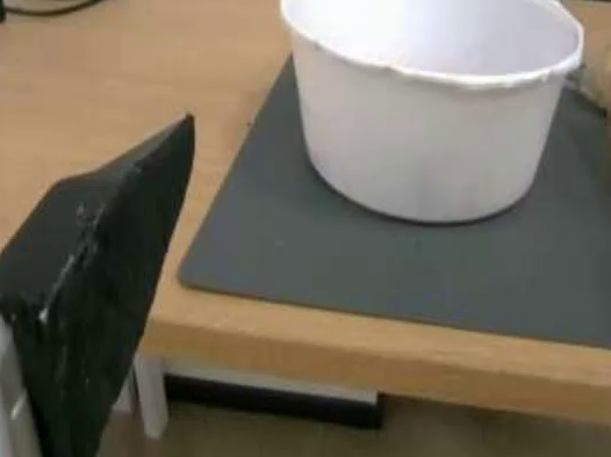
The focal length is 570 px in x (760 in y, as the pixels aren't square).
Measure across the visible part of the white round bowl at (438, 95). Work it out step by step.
Actual span ≈ 17.7 cm
Opposite edges: (296, 72), (552, 114)
Apparent span = √((552 − 296)² + (114 − 72)²) = 259 px
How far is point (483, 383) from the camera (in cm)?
31.3
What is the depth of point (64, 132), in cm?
47.5
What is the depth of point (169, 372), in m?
1.28
